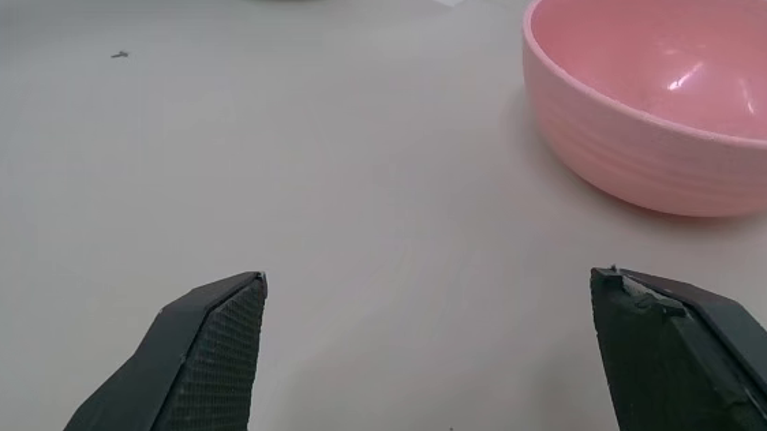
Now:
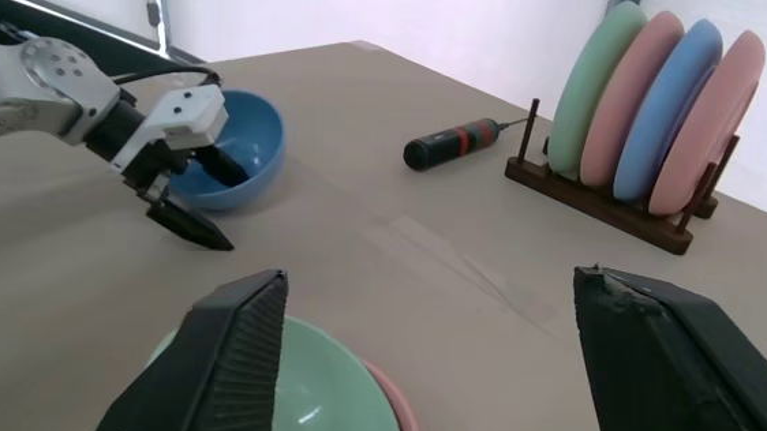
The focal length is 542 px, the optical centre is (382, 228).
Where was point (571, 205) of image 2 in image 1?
out of view
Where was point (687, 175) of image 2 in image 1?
out of view
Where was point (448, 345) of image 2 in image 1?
[365, 14]
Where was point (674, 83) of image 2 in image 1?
out of view
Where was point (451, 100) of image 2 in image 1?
out of view
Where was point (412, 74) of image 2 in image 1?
out of view
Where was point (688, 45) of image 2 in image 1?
out of view
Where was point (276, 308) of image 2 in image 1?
on the gripper
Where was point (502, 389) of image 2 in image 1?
[428, 42]
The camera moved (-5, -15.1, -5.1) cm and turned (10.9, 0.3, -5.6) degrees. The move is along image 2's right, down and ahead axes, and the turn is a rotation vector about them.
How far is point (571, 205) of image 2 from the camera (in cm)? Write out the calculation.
Same point in image 1: out of view, so can't triangulate
Estimated depth ≈ 58.8 cm
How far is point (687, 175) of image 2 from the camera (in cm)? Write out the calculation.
Same point in image 1: out of view, so can't triangulate
Estimated depth ≈ 48.9 cm
